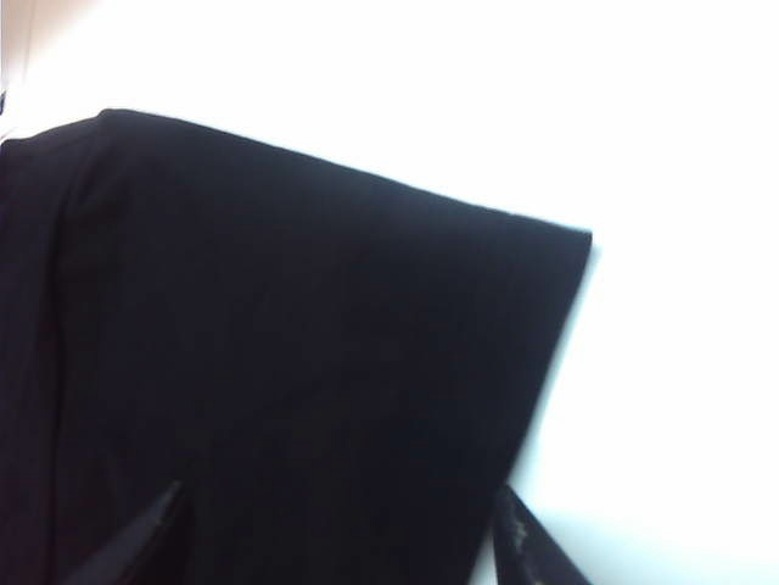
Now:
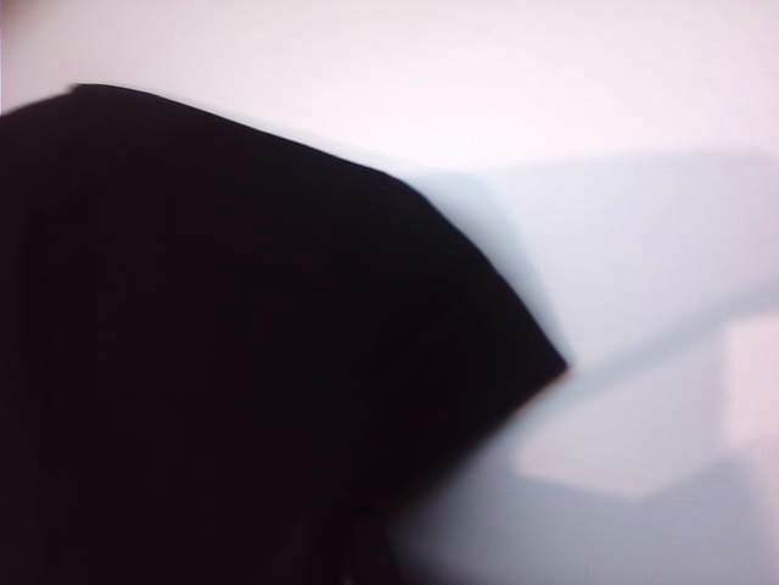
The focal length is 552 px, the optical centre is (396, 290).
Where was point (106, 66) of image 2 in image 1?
[122, 98]
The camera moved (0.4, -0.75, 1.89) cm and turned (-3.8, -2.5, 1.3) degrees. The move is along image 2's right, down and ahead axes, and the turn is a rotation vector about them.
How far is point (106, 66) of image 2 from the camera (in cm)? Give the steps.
In image 1: (122, 98)
Lens distortion: small
With the camera's turn undone = (122, 98) rotated by (3.8, 2.5, -1.3) degrees = (140, 67)
Parallax in x = 140 - 106 = 34 px
Pixels from centre = 140 - 396 = -256 px
Depth = (focal length · move right - pixels from centre · move ahead) / parallax = (552 · 0.4 - (-256) · 1.89) / 34 = (220.8 - (-483.84)) / 34 = 704.64 / 34 = 20.7 cm
